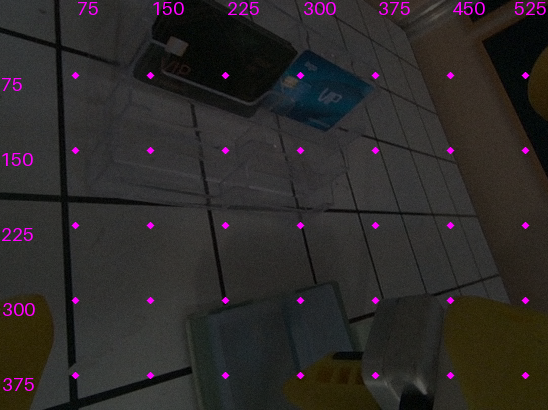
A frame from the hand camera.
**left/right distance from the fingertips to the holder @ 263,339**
Right 1.2 cm.

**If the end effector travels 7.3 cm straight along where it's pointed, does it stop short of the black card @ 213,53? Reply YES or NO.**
YES.

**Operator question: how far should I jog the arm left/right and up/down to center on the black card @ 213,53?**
Left 1.8 cm and up 3.2 cm.

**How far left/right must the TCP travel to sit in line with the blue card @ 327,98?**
Right 6.3 cm.

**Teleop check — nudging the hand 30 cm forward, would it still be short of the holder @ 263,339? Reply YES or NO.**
NO.

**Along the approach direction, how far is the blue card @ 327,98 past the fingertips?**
About 22.6 cm.

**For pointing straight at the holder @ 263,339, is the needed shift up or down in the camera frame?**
Down.

